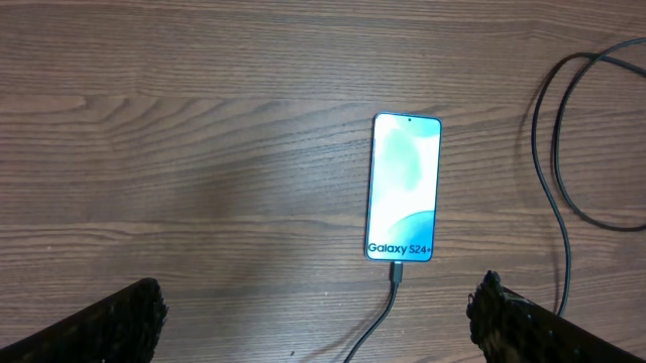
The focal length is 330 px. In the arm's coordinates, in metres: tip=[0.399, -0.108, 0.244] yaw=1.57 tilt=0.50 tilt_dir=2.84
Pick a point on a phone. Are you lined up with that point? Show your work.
Phone: at (402, 198)
Going straight down, the gripper lands at: (284, 217)
Offset right in the image ≈ 0.125 m
Offset up in the image ≈ 0.021 m
Image right, in the arm's axes = (cos(yaw), sin(yaw)) = (cos(1.57), sin(1.57)) = (0.001, 1.000)
Image up, in the arm's axes = (-sin(yaw), cos(yaw)) = (-1.000, 0.001)
Move = offset right × image right + offset up × image up = 0.125 × (0.001, 1.000) + 0.021 × (-1.000, 0.001) = (-0.021, 0.125) m
New position = tip + move = (0.399, -0.108) + (-0.021, 0.125) = (0.378, 0.017) m
Length of the move = √((-0.021)² + 0.125²) = 0.127 m
Lined up (within 0.02 m)? 0.127 ≥ 0.02, so no
